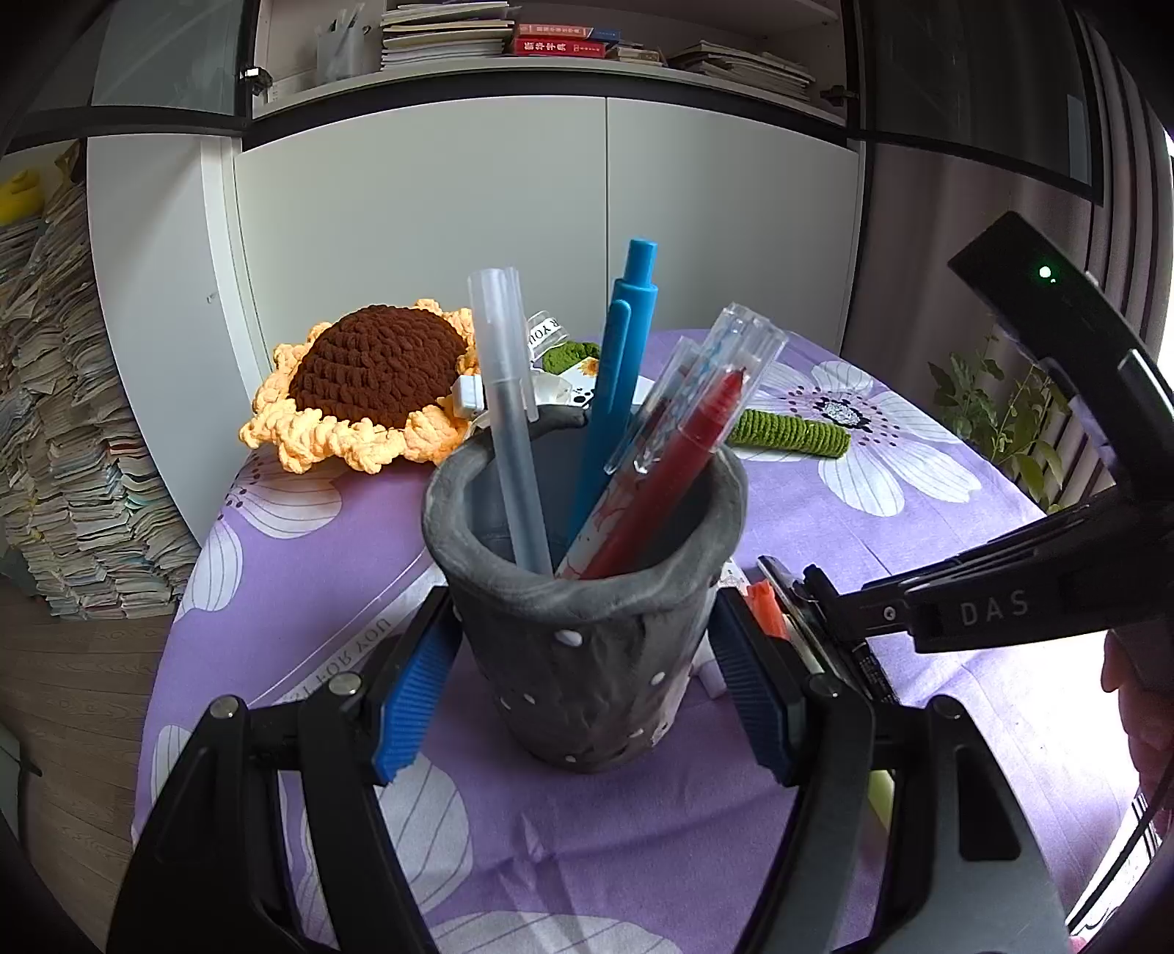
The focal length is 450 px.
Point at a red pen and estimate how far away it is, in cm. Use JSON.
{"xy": [661, 478], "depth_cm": 9.6}
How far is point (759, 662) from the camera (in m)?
0.08
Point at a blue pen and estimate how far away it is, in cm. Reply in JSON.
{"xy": [617, 382], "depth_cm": 10.1}
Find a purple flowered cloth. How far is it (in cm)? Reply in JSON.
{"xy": [844, 500], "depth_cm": 24.0}
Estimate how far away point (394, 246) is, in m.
0.50
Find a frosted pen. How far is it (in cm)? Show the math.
Location: (507, 412)
Edges: (490, 426), (537, 419)
Span in the image = √((537 − 490)² + (426 − 419)²) = 48 px
Actual span ≈ 1.0 cm
Distance from the camera = focal length × actual span / span in the image = 450 × 1.0 / 48 = 9.4 cm
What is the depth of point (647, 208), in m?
0.57
